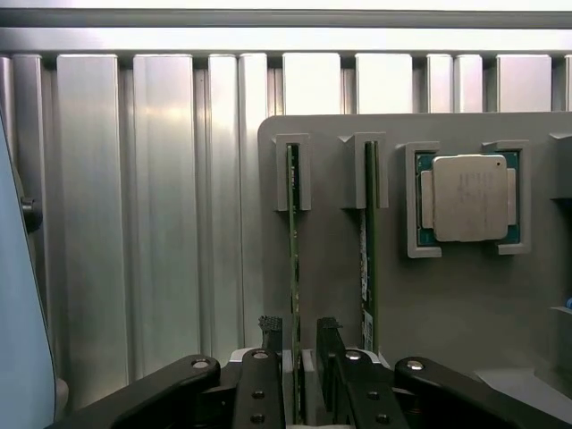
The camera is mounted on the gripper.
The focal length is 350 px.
How wide should I open the fingers to get around the square silver processor chip, in cm?
about 4 cm

i need the depth for the square silver processor chip
(in cm)
about 17 cm

